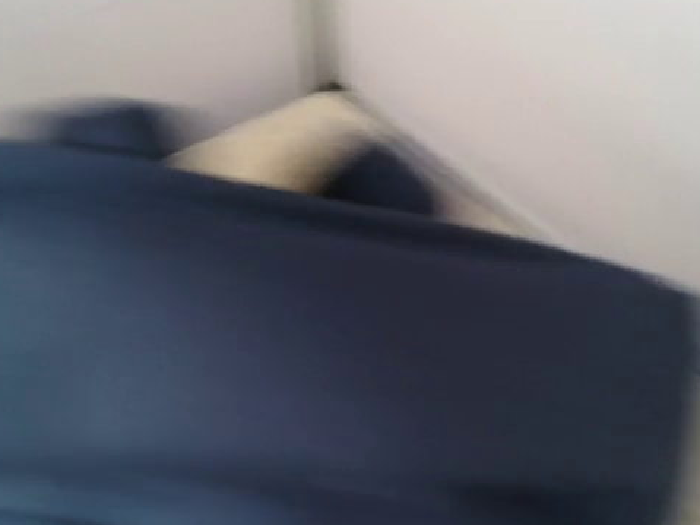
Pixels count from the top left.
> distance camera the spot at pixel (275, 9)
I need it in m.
About 0.871 meters
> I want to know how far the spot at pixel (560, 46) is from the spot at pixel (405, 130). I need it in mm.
About 277 millimeters
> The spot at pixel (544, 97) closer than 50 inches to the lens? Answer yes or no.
Yes
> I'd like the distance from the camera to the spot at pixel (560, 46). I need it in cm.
About 62.2 centimeters
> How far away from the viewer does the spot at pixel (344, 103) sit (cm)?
About 90.6 centimeters
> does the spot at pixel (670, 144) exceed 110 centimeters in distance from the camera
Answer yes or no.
No
